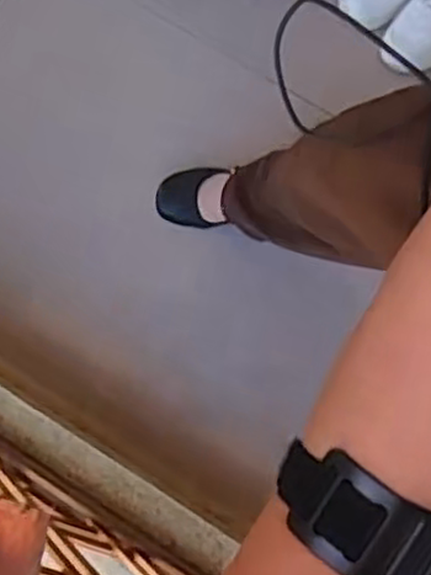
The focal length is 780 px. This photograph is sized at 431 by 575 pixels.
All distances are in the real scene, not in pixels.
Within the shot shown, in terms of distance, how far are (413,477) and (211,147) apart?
1049mm

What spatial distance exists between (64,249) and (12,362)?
25.3 centimetres

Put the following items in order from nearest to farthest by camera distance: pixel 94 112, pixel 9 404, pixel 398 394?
pixel 398 394 → pixel 9 404 → pixel 94 112

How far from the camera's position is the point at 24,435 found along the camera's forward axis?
1.009 meters

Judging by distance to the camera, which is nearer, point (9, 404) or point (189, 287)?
point (9, 404)

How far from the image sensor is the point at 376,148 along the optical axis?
574 millimetres

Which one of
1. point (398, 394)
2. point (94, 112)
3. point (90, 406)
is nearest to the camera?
point (398, 394)

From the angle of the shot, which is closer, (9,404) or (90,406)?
(9,404)

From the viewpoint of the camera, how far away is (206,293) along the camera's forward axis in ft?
4.359

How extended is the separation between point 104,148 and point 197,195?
0.700 ft

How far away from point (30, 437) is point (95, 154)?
499 mm

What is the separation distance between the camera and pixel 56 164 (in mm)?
1278

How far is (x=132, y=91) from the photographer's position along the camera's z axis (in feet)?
4.167

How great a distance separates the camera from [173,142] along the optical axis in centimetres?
130.1

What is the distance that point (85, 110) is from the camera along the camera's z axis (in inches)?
49.83

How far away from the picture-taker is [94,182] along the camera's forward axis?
130.0 cm

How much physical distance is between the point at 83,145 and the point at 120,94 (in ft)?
0.353

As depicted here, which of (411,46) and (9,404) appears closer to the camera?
(9,404)

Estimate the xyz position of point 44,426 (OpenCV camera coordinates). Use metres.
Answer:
(-0.220, 0.173, 1.016)

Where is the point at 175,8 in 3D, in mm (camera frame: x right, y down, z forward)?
(-65, -461, 1225)

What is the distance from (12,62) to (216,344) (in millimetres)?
570

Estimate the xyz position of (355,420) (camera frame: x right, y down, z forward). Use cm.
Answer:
(5.2, 4.8, 31.2)

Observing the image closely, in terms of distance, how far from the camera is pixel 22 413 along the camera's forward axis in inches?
40.03
